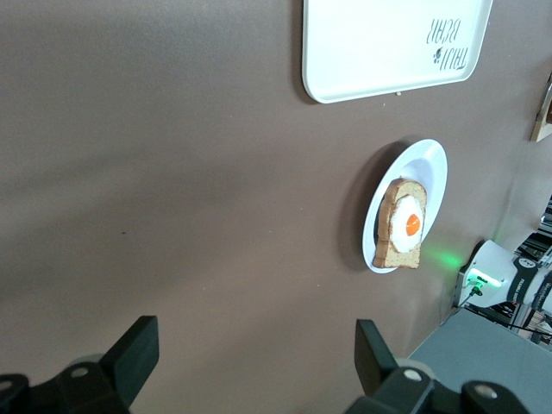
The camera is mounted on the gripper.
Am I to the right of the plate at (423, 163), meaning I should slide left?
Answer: no
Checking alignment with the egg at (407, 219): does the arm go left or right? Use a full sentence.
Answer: Horizontally, the egg at (407, 219) is offset from the gripper to the right.
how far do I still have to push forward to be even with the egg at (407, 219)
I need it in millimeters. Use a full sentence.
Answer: Depth-wise, along the approach, the egg at (407, 219) lies in front of the fingers by 345 millimeters.
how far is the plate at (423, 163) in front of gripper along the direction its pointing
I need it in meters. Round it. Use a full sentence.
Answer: The forward distance from the fingertips along the approach axis to the plate at (423, 163) is 0.36 meters.
